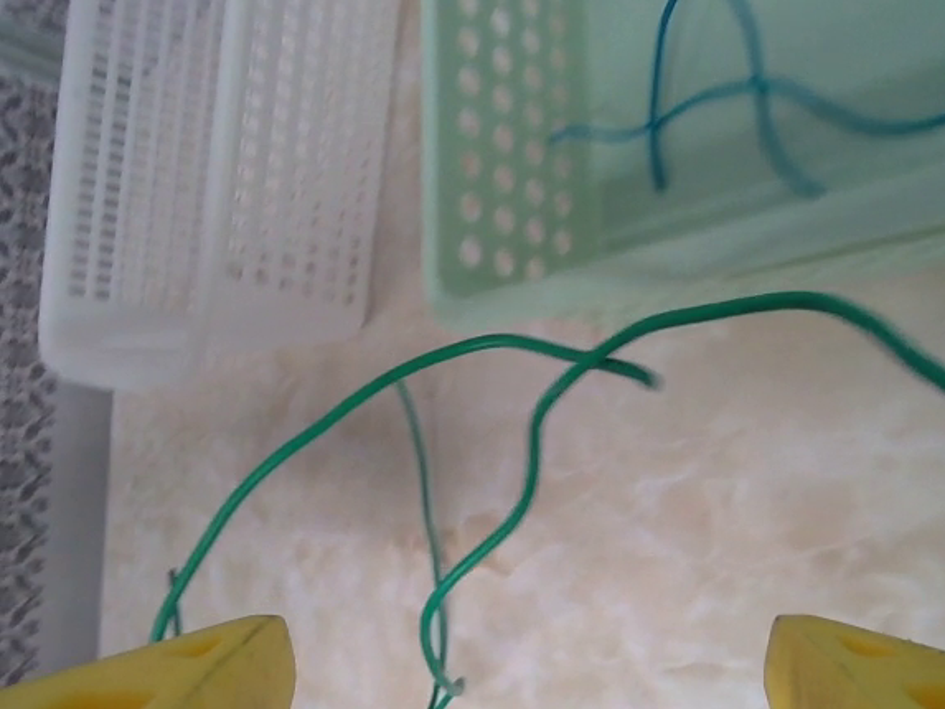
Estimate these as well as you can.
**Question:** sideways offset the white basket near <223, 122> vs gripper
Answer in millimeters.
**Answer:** left: 119 millimeters

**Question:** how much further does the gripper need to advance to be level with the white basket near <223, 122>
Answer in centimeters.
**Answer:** 20.7 centimeters

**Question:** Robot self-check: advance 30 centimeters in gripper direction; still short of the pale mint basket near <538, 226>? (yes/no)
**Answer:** no

